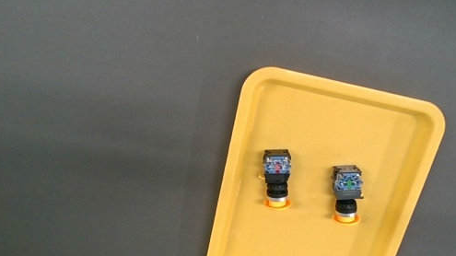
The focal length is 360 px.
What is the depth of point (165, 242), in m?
0.539
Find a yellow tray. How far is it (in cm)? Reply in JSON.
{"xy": [278, 254], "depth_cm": 54.3}
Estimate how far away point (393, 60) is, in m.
0.453
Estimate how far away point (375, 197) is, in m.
0.511
